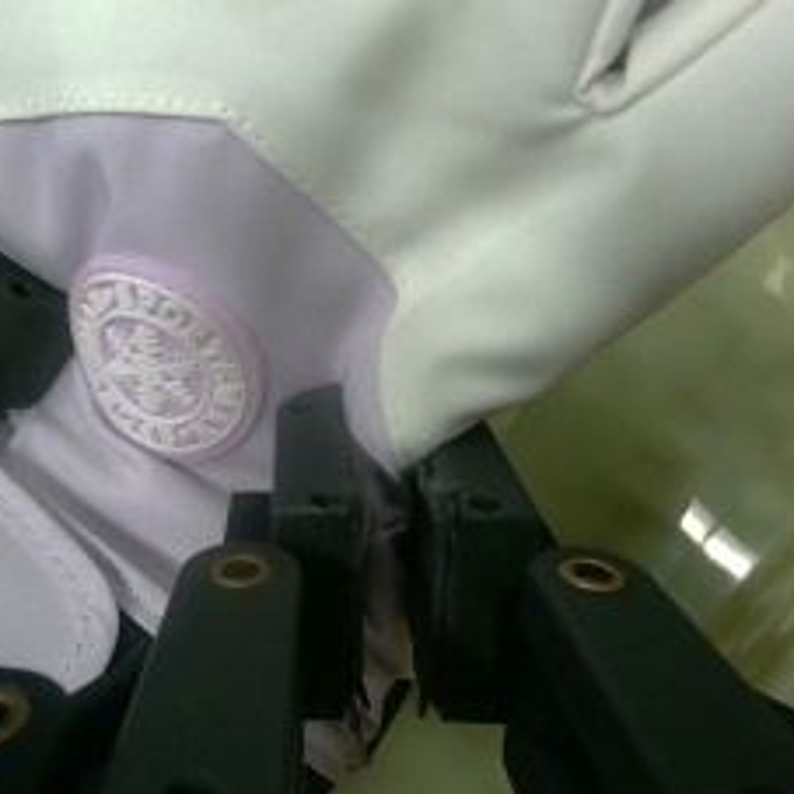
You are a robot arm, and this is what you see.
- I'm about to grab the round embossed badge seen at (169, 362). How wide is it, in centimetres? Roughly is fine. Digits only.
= 2
